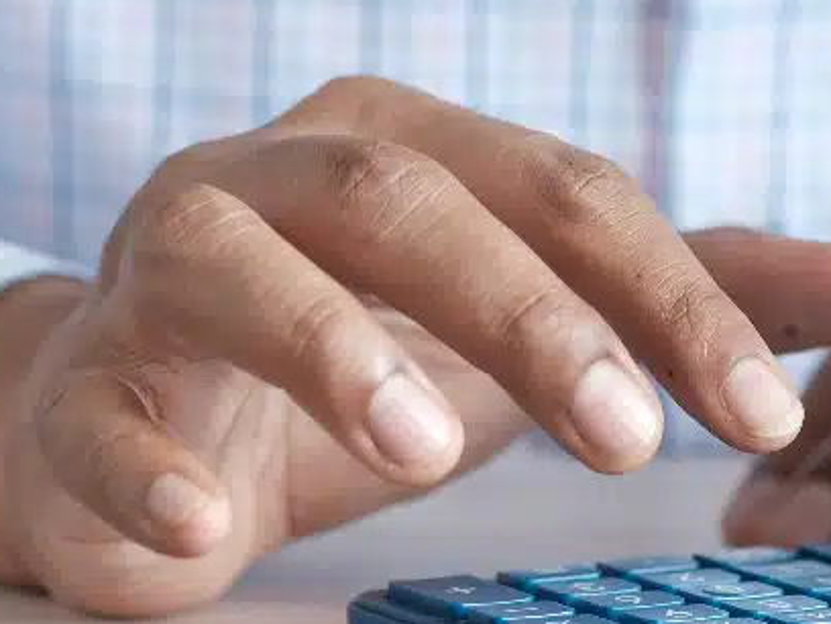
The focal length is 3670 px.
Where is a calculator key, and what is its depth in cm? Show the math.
Position in the image: (455, 594)
Edge pixels: (390, 592), (530, 596)
Span in pixels = sqrt((530 - 390)^2 + (596 - 592)^2) = 140 px
Physical span: about 2.0 cm
Distance = focal length * physical span / span in pixels = 3670 * 2.0 / 140 = 52.4 cm
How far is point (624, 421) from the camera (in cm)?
50.5
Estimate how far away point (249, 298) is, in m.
0.518
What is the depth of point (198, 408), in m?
0.578
